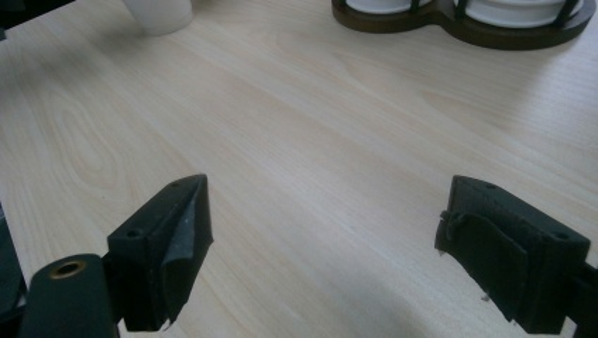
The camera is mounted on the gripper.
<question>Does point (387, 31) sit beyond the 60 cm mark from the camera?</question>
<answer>no</answer>
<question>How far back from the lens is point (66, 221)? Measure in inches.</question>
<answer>7.5 in.</answer>
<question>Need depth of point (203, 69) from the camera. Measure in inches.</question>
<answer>11.0 in, roughly.</answer>
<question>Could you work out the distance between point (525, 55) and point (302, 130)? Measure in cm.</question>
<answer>Somewhere around 17.2 cm.</answer>
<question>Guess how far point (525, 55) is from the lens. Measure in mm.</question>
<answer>221 mm.</answer>
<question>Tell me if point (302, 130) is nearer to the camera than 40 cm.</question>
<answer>yes</answer>
